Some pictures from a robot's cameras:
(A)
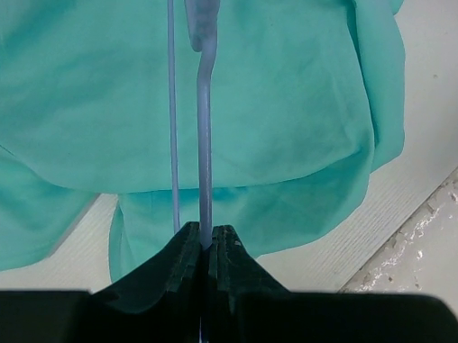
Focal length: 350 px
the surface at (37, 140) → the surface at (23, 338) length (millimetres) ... 240
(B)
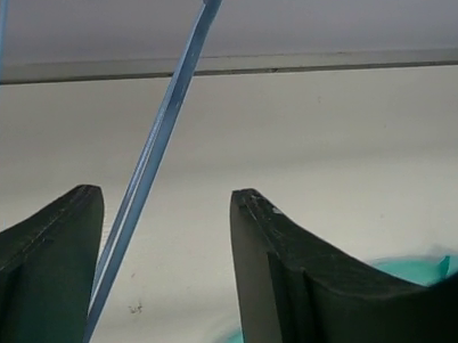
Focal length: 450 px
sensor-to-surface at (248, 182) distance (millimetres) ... 580
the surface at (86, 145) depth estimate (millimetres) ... 541
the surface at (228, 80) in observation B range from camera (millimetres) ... 619
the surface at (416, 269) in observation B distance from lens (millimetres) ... 597
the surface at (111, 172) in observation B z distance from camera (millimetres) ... 539
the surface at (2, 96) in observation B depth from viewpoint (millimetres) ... 532
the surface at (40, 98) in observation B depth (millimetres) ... 543
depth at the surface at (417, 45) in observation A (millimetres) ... 349
